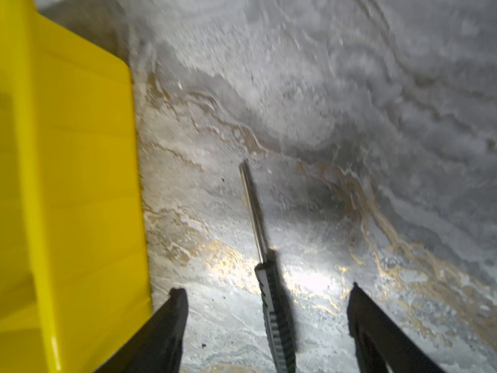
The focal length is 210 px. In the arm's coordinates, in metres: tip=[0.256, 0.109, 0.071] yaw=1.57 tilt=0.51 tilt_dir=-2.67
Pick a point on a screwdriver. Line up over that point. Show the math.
Screwdriver: at (265, 269)
Going straight down, the gripper lands at: (294, 255)
Offset right in the image ≈ -0.020 m
Offset up in the image ≈ -0.008 m
Image right, in the arm's axes = (cos(yaw), sin(yaw)) = (cos(1.57), sin(1.57)) = (0.001, 1.000)
Image up, in the arm's axes = (-sin(yaw), cos(yaw)) = (-1.000, 0.001)
Move = offset right × image right + offset up × image up = -0.020 × (0.001, 1.000) + (-0.008) × (-1.000, 0.001) = (0.008, -0.020) m
New position = tip + move = (0.256, 0.109) + (0.008, -0.020) = (0.264, 0.089) m
Distance to move = √(0.008² + (-0.020)²) = 0.022 m
Lined up before moving (within 0.02 m)? 0.022 ≥ 0.02, so no
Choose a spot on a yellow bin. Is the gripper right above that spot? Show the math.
Yellow bin: at (66, 299)
Going straight down, the gripper lands at: (294, 255)
Offset right in the image ≈ -0.133 m
Offset up in the image ≈ -0.017 m
Image right, in the arm's axes = (cos(yaw), sin(yaw)) = (cos(1.57), sin(1.57)) = (0.001, 1.000)
Image up, in the arm's axes = (-sin(yaw), cos(yaw)) = (-1.000, 0.001)
Move = offset right × image right + offset up × image up = -0.133 × (0.001, 1.000) + (-0.017) × (-1.000, 0.001) = (0.017, -0.133) m
New position = tip + move = (0.256, 0.109) + (0.017, -0.133) = (0.273, -0.024) m
Distance to move = √(0.017² + (-0.133)²) = 0.134 m
Lined up (within 0.02 m)? 0.134 ≥ 0.02, so no
